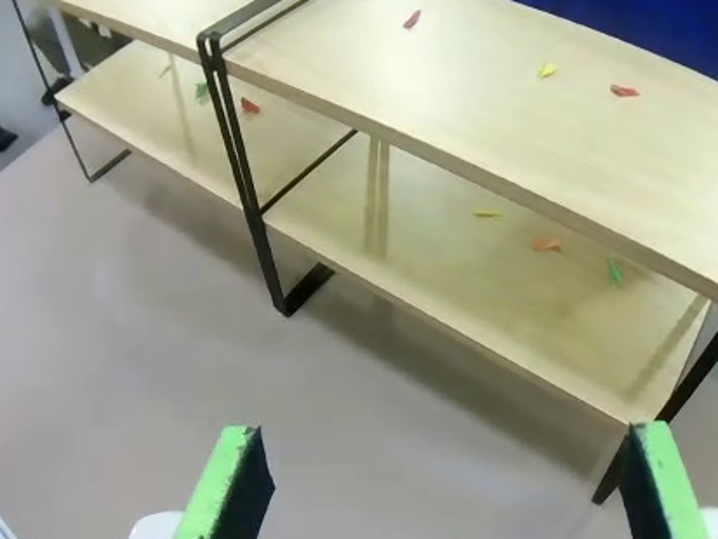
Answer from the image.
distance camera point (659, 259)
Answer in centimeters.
31.2 centimeters.
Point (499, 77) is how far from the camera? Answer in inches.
16.1 inches.
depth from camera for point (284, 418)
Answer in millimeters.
638 millimeters.
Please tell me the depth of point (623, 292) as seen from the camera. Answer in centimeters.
50.4 centimeters.
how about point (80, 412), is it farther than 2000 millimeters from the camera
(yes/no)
No.
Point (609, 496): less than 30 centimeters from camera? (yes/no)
No.
